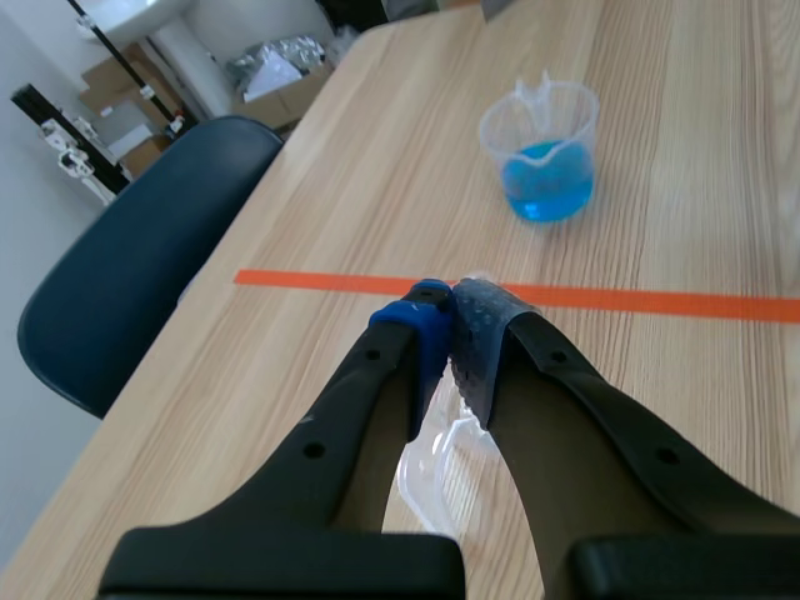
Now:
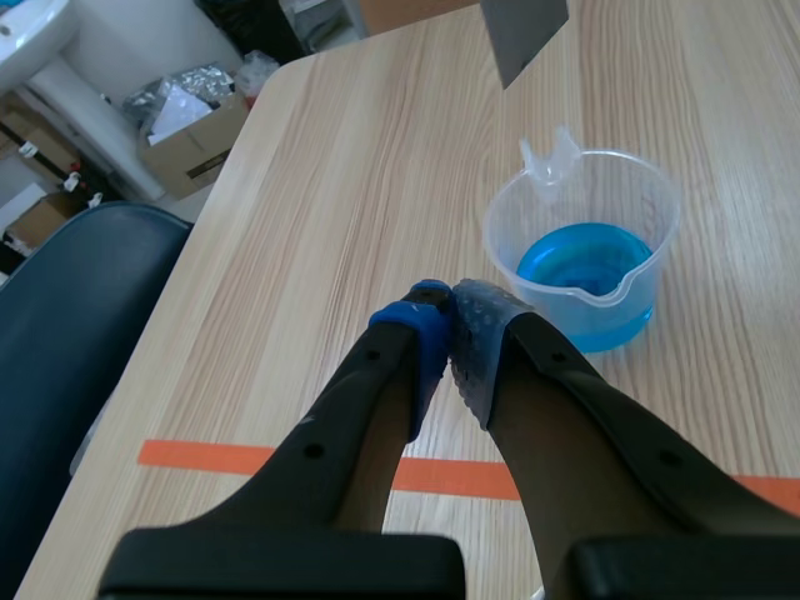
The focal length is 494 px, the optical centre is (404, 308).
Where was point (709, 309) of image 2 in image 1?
[629, 201]
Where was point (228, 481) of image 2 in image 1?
[295, 292]
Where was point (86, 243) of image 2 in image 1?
[210, 141]
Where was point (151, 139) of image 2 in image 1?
[246, 96]
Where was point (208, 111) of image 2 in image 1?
[298, 77]
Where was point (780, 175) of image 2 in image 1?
[705, 122]
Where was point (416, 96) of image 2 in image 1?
[468, 58]
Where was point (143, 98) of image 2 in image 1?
[243, 59]
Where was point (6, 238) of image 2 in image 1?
[118, 166]
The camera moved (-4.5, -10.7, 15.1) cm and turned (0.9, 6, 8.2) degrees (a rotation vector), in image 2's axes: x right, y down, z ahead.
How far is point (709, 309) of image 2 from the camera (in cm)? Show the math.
Match in image 1: (629, 201)
Lens distortion: small
Without the rotation = (629, 201) rotated by (-0.9, -6, -8.2) degrees = (553, 187)
Parallax in x = 553 − 709 = -156 px
Pixels from centre = 553 − 404 = 149 px
Depth = (focal length × move right − pixels from centre × move ahead) ÷ parallax = (494 × (-4.5) − 149 × 15.1) ÷ (-156) = (-2223 − 2249.9) ÷ (-156) = -4472.9 ÷ (-156) = 28.7 cm
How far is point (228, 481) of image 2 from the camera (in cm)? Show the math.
Match in image 1: (295, 292)
Lens distortion: small
Without the rotation = (295, 292) rotated by (-0.9, -6, -8.2) degrees = (239, 319)
Parallax in y = 319 − 481 = -162 px
Pixels from centre = 319 − 308 = 11 px
Depth = (focal length × move down − pixels from centre × move ahead) ÷ parallax = (494 × (-10.7) − 11 × 15.1) ÷ (-162) = (-5285.8 − 166.1) ÷ (-162) = -5451.9 ÷ (-162) = 33.7 cm
